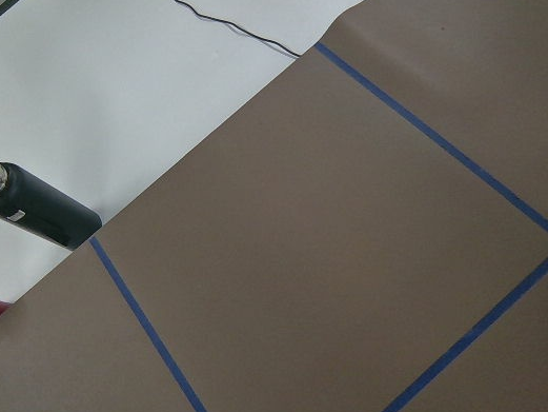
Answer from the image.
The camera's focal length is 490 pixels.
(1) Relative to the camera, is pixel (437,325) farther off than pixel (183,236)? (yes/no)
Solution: No.
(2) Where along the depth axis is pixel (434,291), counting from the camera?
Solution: 0.511 m.
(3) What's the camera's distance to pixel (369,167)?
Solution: 0.585 m.
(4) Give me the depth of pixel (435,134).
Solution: 0.578 m.
